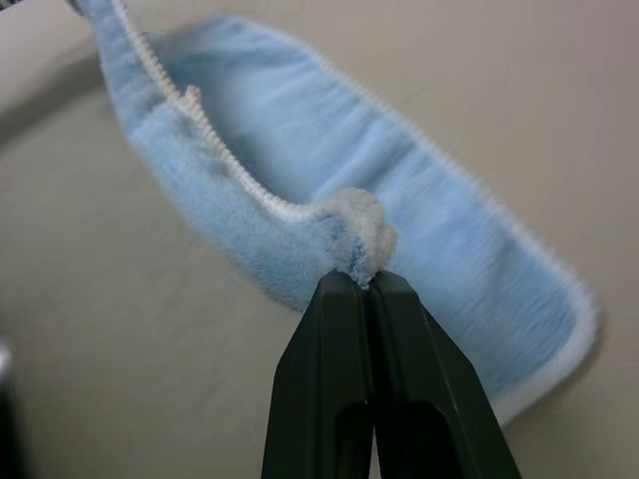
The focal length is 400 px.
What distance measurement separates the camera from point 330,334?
67mm

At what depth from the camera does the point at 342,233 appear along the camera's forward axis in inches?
3.76

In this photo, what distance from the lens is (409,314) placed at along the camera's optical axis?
0.070 m

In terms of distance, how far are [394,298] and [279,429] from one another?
30 millimetres

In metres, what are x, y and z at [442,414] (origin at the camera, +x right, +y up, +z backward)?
(0.019, -0.026, -0.057)

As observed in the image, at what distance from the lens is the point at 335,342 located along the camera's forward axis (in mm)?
65

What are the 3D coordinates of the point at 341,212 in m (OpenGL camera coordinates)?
(0.007, 0.007, -0.100)

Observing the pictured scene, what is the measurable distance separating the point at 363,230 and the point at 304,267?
0.127 feet

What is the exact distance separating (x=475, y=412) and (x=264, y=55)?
0.971 ft

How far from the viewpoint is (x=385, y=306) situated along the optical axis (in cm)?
7.1

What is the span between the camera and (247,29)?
324 millimetres

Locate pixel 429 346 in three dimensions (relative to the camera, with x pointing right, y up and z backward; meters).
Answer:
(0.019, -0.018, -0.065)

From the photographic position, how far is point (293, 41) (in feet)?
0.999

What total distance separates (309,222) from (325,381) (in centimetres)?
6.2

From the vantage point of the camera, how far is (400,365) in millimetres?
62

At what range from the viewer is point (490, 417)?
0.058m
